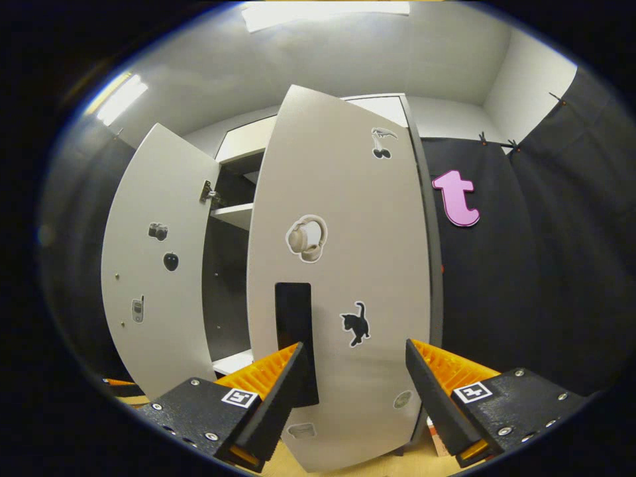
Distance of pixel (x=264, y=393) from the lens? Report lengths in meters. Format: JSON
=> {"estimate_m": 0.079}
Give me the range from the camera to pixel (x=511, y=223). Report lengths in meters. Format: JSON
=> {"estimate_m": 0.576}
How far does pixel (x=375, y=169) lie from the point of view of this shot? Report lengths in meters. Format: JSON
=> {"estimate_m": 0.283}
Give the range difference of pixel (x=230, y=142) relative to pixel (x=318, y=231). Report lengths in meters. Format: JSON
=> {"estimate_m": 0.319}
What is the distance between the camera and pixel (x=291, y=177)? Report lengths in meters. Format: JSON
=> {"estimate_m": 0.226}
Is pixel (x=468, y=240) less than 1.6 m out from the lens? Format: JSON
=> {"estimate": true}
